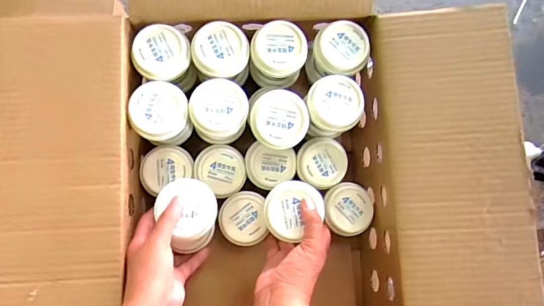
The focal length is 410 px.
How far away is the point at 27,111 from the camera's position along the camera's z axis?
451 millimetres

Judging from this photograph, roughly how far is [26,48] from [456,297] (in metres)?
0.562

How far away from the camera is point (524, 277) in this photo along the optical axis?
449 millimetres

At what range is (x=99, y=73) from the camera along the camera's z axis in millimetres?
464

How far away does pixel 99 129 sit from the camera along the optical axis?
1.501 ft

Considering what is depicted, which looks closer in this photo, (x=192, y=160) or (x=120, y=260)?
(x=120, y=260)

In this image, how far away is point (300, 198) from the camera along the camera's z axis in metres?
0.476

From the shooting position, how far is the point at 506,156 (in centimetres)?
46.8

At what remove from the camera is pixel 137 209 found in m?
0.514

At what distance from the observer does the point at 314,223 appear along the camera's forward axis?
456 millimetres

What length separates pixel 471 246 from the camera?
17.98 inches

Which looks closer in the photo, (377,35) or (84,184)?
(84,184)

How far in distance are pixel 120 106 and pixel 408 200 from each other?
1.149ft

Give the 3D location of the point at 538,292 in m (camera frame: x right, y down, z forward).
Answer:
(0.292, 0.152, 0.444)

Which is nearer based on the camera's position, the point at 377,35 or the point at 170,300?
the point at 170,300

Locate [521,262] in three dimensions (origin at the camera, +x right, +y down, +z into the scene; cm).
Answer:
(27.7, 12.1, 44.9)

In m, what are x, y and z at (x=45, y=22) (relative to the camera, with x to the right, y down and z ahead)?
(-0.260, -0.149, 0.465)

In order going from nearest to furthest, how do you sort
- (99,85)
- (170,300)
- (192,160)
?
(170,300) → (99,85) → (192,160)

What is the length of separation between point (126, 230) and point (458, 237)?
37.5 centimetres

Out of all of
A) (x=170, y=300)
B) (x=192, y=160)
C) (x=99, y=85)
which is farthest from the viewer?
(x=192, y=160)

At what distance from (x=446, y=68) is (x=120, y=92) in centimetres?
38.5

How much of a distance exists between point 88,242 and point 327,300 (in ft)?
1.146

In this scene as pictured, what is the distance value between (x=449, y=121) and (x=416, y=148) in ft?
0.170
